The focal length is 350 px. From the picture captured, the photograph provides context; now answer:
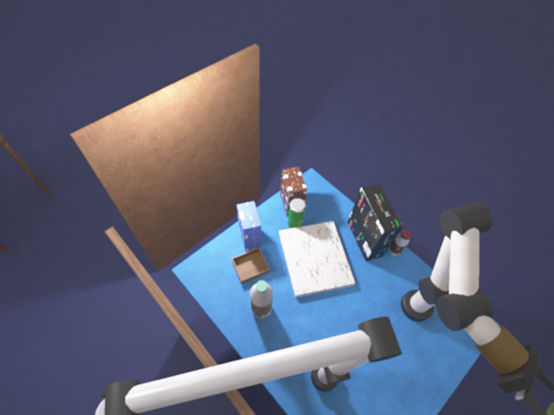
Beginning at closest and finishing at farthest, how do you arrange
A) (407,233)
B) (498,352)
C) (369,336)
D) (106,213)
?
1. (369,336)
2. (498,352)
3. (407,233)
4. (106,213)

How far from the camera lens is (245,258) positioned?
1194mm

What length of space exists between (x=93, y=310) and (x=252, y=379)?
137.8 centimetres

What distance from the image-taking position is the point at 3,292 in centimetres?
171.3

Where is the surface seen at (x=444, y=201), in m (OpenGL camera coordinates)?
(1.006, 0.034, -2.111)

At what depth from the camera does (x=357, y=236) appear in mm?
1222

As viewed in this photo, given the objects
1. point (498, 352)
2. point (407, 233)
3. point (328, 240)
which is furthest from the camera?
point (328, 240)

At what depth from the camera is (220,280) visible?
115.1cm

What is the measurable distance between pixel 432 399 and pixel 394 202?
1.269m

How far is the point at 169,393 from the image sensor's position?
2.012 ft

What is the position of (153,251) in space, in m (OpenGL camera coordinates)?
(-0.577, -0.205, -1.645)

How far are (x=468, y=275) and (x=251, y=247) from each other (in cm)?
67.3

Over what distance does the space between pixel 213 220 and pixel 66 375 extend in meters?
0.941

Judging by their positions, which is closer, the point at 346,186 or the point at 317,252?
the point at 317,252

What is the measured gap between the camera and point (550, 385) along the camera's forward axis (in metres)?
0.717

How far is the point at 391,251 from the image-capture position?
121.3 centimetres

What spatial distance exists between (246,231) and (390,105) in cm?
191.4

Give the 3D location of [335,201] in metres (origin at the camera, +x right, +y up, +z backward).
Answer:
(0.223, 0.025, -1.339)

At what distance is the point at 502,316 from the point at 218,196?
153.0 cm

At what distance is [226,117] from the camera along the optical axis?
137.7 cm

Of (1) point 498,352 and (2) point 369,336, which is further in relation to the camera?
(1) point 498,352

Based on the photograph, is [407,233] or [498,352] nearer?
[498,352]

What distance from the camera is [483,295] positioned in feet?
2.382
